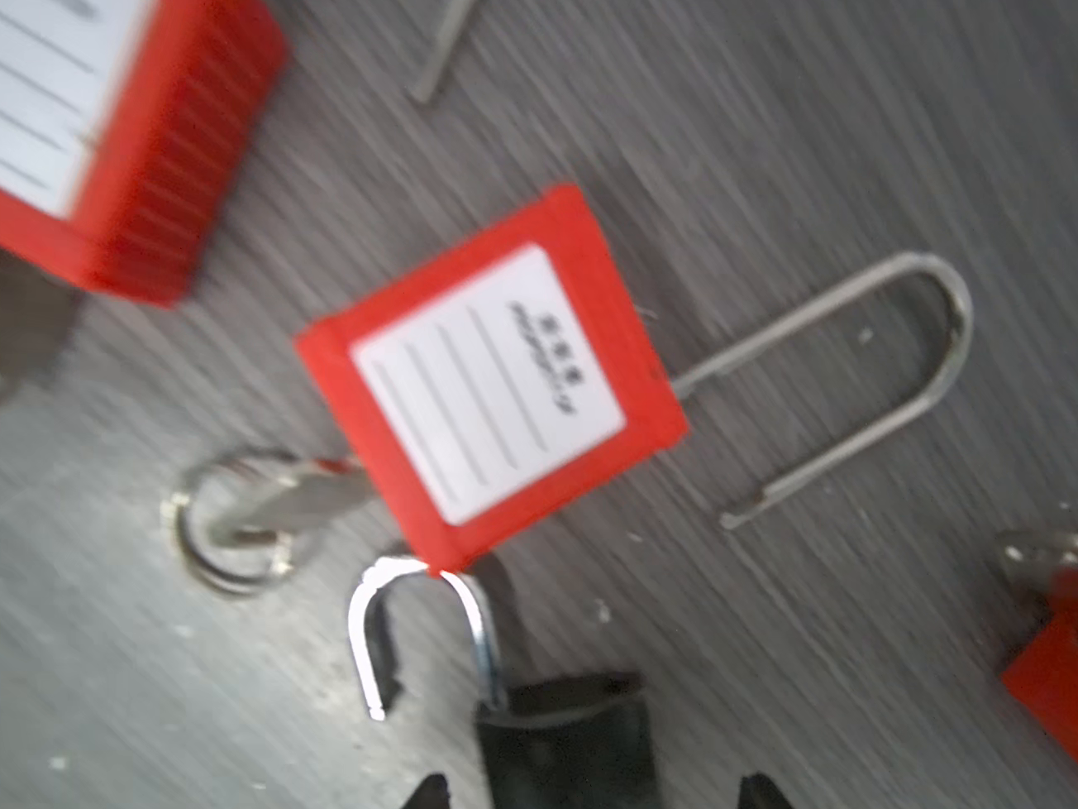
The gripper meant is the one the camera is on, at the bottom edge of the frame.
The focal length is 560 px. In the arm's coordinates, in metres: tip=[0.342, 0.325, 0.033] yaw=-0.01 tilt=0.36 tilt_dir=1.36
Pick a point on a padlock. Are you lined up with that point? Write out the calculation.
Padlock: at (566, 732)
Going straight down, the gripper lands at: (591, 780)
Gap right in the picture ≈ -0.004 m
Gap up in the picture ≈ 0.009 m
Picture right, in the arm's axes = (cos(yaw), sin(yaw)) = (cos(-0.01), sin(-0.01)) = (1.000, -0.010)
Picture up, in the arm's axes = (-sin(yaw), cos(yaw)) = (0.010, 1.000)
Move = gap right * picture right + gap up * picture up = -0.004 * (1.000, -0.010) + 0.009 * (0.010, 1.000) = (-0.004, 0.009) m
New position = tip + move = (0.342, 0.325) + (-0.004, 0.009) = (0.338, 0.334) m
Distance to move = sqrt((-0.004)^2 + 0.009^2) = 0.010 m
Lined up (within 0.02 m)? 0.010 < 0.02, so yes
